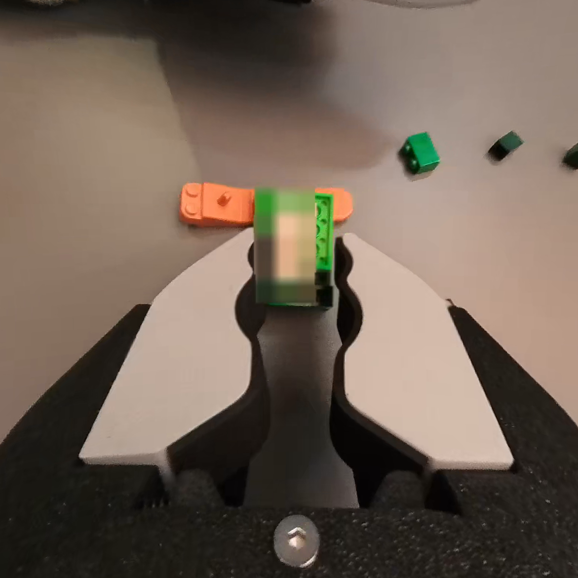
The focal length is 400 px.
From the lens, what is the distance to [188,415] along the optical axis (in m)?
0.07

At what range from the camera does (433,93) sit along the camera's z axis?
0.19m

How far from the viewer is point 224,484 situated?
14.9cm

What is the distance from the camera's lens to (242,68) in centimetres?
19.1

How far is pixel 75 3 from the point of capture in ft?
0.65

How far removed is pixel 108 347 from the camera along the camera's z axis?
8.4cm

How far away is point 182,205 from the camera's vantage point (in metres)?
0.16

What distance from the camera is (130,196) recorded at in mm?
175

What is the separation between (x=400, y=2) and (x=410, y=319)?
11.6 centimetres

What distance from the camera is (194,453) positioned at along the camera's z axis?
0.217 ft

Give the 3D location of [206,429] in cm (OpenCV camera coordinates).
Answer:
(-1.4, 2.3, 6.8)

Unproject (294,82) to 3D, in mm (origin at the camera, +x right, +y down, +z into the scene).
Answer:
(4, -102, 190)

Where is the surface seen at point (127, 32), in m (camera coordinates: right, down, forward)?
(-0.080, -0.128, 0.194)
